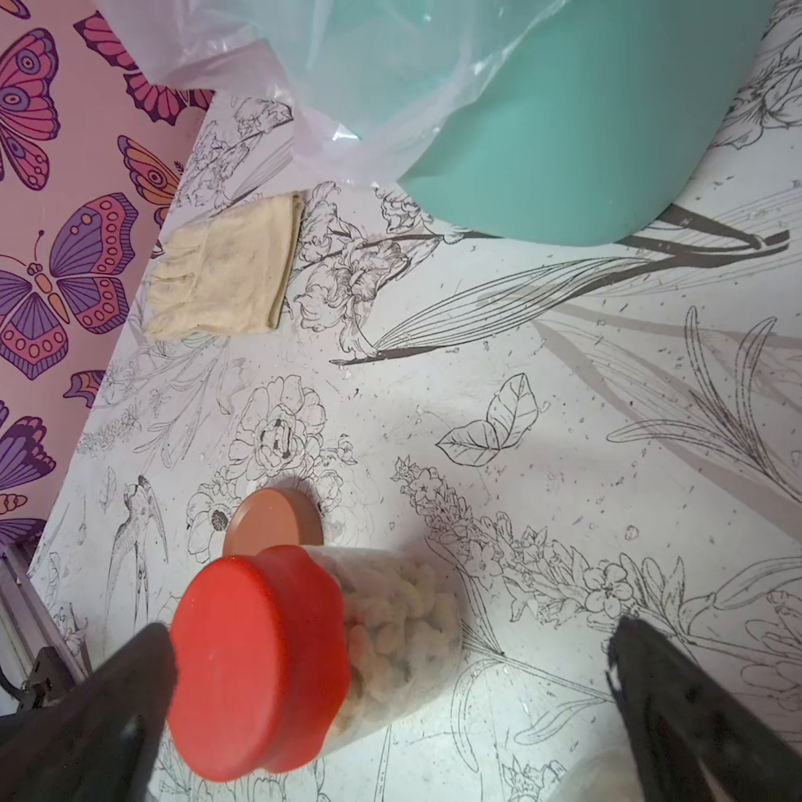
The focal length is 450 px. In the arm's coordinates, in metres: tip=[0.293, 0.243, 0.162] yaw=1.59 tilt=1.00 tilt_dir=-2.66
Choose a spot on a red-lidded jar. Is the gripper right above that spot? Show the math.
Red-lidded jar: pixel (316, 636)
Where the gripper would land: (578, 620)
Error right in the image ≈ -0.057 m
Error up in the image ≈ -0.002 m
Image right, in the arm's axes = (cos(yaw), sin(yaw)) = (cos(1.59), sin(1.59)) = (-0.019, 1.000)
Image up, in the arm's axes = (-sin(yaw), cos(yaw)) = (-1.000, -0.019)
Move = error right · image right + error up · image up = -0.057 · (-0.019, 1.000) + (-0.002) · (-1.000, -0.019) = (0.003, -0.057) m
Goal = tip + move = (0.293, 0.243) + (0.003, -0.057) = (0.296, 0.186) m
Length of the move = √(0.003² + (-0.057)²) = 0.057 m
Lined up (within 0.02 m)? 0.057 ≥ 0.02, so no
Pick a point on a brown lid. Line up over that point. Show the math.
Brown lid: pixel (276, 519)
Where the gripper would land: (578, 620)
Error right in the image ≈ -0.191 m
Error up in the image ≈ 0.054 m
Image right, in the arm's axes = (cos(yaw), sin(yaw)) = (cos(1.59), sin(1.59)) = (-0.019, 1.000)
Image up, in the arm's axes = (-sin(yaw), cos(yaw)) = (-1.000, -0.019)
Move = error right · image right + error up · image up = -0.191 · (-0.019, 1.000) + 0.054 · (-1.000, -0.019) = (-0.050, -0.192) m
Goal = tip + move = (0.293, 0.243) + (-0.050, -0.192) = (0.243, 0.051) m
Length of the move = √((-0.050)² + (-0.192)²) = 0.198 m
Lined up already (within 0.02 m)? 0.198 ≥ 0.02, so no
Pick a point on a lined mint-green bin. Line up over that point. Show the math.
Lined mint-green bin: pixel (574, 148)
Where the gripper would land: (578, 620)
Error right in the image ≈ 0.043 m
Error up in the image ≈ 0.170 m
Image right, in the arm's axes = (cos(yaw), sin(yaw)) = (cos(1.59), sin(1.59)) = (-0.019, 1.000)
Image up, in the arm's axes = (-sin(yaw), cos(yaw)) = (-1.000, -0.019)
Move = error right · image right + error up · image up = 0.043 · (-0.019, 1.000) + 0.170 · (-1.000, -0.019) = (-0.171, 0.040) m
Goal = tip + move = (0.293, 0.243) + (-0.171, 0.040) = (0.122, 0.283) m
Length of the move = √((-0.171)² + 0.040²) = 0.176 m
Lined up already (within 0.02 m)? 0.176 ≥ 0.02, so no
